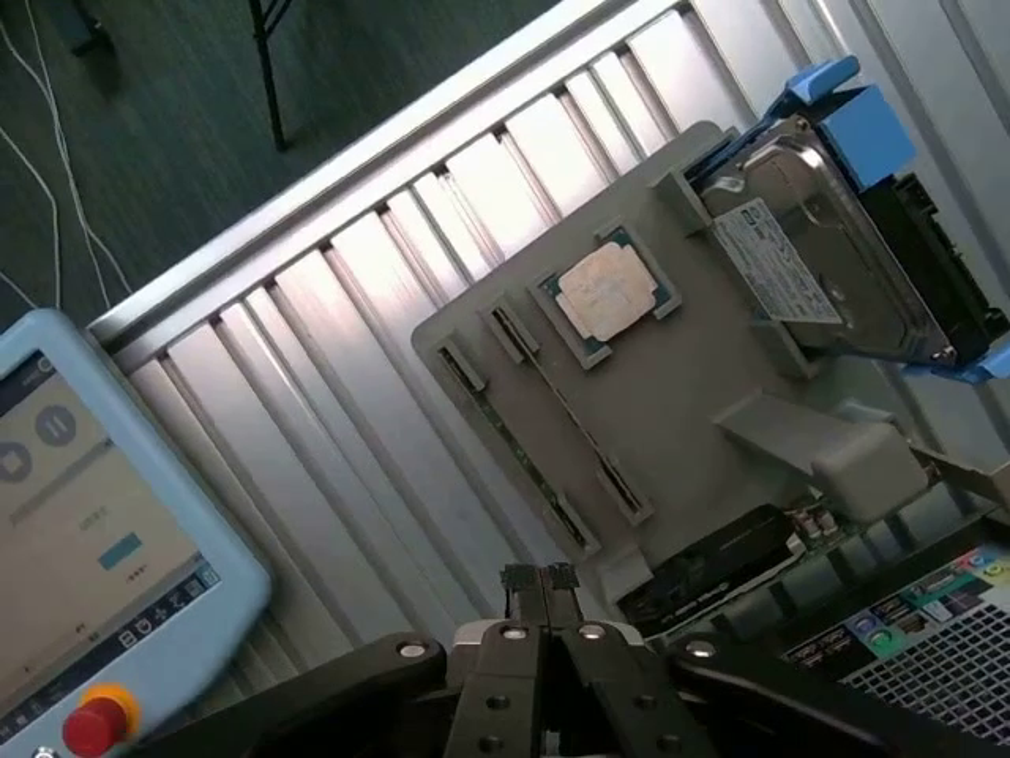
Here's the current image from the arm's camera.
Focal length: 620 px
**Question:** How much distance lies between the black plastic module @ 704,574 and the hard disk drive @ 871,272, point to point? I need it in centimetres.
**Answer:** Around 16.4 centimetres, point to point.

